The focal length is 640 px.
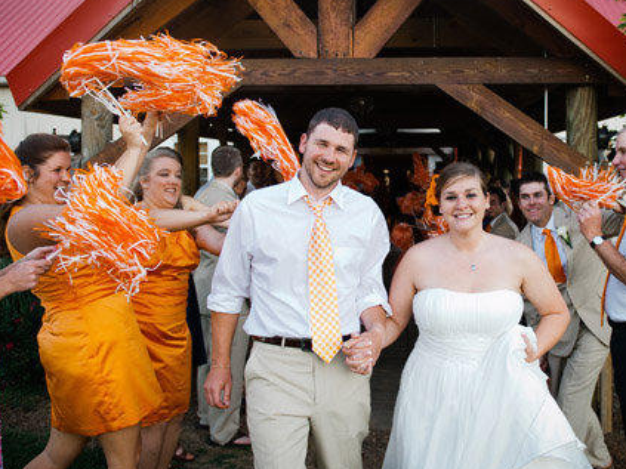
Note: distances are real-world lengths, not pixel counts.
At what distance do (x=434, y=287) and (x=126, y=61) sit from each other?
1.72 m

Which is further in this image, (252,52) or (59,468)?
(252,52)

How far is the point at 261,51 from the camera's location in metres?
7.84

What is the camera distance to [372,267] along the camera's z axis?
10.0 feet

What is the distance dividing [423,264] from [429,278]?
9 cm

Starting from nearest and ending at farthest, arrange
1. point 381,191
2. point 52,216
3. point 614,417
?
point 52,216 → point 614,417 → point 381,191

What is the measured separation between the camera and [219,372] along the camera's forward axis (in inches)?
112

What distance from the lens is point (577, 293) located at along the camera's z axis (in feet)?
14.5

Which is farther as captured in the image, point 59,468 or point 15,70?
point 15,70

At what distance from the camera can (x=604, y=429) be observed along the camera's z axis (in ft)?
17.1

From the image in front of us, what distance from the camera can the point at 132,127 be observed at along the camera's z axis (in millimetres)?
2707

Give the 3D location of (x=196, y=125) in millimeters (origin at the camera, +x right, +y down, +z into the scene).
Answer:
(-1449, -1361, 7957)

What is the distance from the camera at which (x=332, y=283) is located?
2822 millimetres

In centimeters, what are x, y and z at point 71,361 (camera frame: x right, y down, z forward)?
(-105, 56, 283)

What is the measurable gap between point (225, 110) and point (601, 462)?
20.4ft

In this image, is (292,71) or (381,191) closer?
(292,71)

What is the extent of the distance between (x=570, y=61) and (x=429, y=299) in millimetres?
2869

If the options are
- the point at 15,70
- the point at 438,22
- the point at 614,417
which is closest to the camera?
the point at 15,70

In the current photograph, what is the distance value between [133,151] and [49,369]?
105 centimetres

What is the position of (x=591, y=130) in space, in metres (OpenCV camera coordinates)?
(2.19, -0.82, 4.95)

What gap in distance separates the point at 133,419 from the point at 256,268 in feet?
2.83

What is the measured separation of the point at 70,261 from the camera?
2.49 m

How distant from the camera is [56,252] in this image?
8.02 feet
